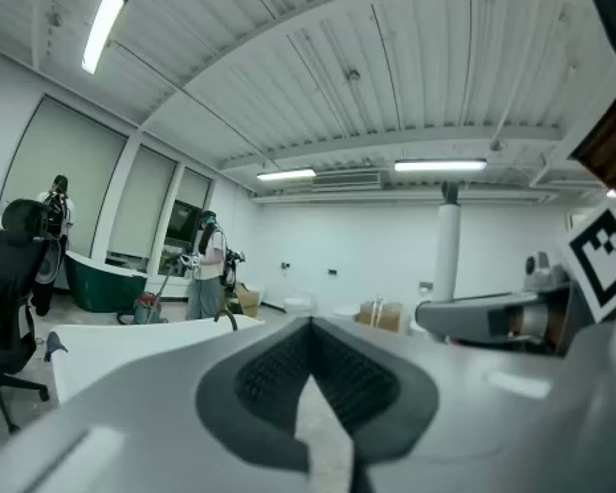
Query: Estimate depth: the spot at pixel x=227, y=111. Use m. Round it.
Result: The spot at pixel x=227, y=111 sits about 2.10 meters away.
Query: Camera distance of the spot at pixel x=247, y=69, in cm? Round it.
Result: Roughly 145 centimeters from the viewpoint.
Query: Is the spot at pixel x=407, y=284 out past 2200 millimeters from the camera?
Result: yes
